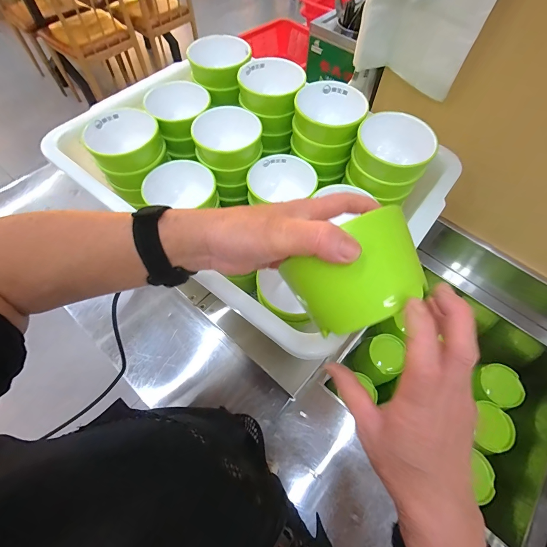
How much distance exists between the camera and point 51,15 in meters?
1.814

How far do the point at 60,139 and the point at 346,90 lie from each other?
1.501 ft

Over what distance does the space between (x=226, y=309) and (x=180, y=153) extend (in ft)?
0.952

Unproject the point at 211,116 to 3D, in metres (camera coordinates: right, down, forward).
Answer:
(-0.099, -0.251, 0.479)

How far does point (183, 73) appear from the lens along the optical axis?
0.564 m

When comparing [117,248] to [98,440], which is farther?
[117,248]

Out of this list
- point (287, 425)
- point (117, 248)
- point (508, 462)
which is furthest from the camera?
point (508, 462)

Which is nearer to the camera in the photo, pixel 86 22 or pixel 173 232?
pixel 173 232

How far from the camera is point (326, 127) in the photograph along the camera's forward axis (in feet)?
1.455

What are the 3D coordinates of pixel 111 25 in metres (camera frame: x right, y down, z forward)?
(-0.961, -1.471, 1.769)

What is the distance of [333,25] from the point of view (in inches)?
30.60

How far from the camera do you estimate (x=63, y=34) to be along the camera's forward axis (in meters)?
1.777

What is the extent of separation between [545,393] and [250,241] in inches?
29.78

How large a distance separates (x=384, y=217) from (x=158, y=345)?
50.7 centimetres

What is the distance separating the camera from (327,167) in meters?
0.489

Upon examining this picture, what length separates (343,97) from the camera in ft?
1.577

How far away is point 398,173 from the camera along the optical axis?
0.431 m

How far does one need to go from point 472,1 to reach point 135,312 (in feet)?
2.319

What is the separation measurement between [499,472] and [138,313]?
2.557 ft

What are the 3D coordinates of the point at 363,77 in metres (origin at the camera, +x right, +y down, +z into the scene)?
(0.157, -0.343, 0.524)

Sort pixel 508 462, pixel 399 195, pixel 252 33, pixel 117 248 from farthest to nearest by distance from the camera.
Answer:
pixel 252 33, pixel 508 462, pixel 399 195, pixel 117 248

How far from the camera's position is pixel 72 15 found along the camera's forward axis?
5.629 feet
